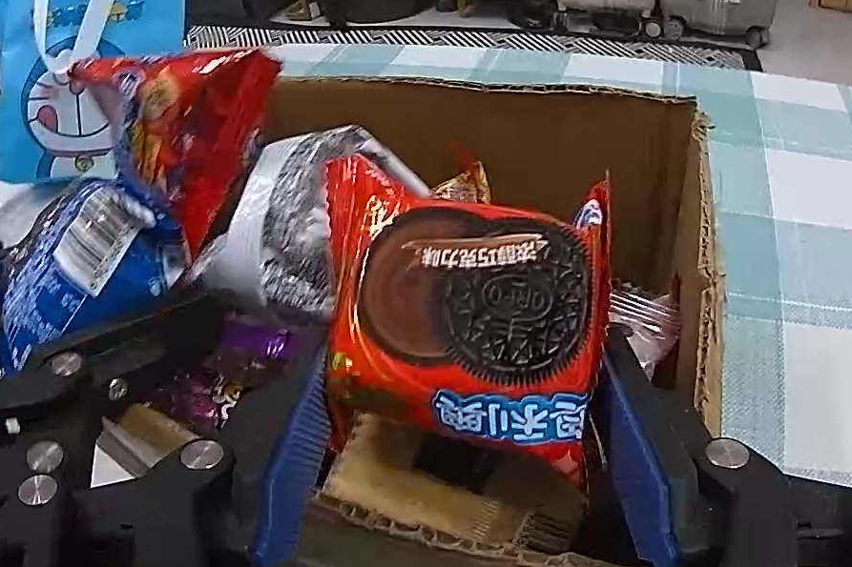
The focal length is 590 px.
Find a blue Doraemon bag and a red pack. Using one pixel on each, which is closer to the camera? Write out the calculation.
Blue Doraemon bag: pixel (93, 1), depth ≈ 50.4 cm
Red pack: pixel (470, 314), depth ≈ 10.5 cm
Depths: 10.5 < 50.4
Answer: red pack
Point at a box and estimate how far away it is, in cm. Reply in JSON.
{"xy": [544, 143], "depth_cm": 23.4}
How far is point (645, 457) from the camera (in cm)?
7.7
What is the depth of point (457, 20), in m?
2.062
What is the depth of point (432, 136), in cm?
24.9
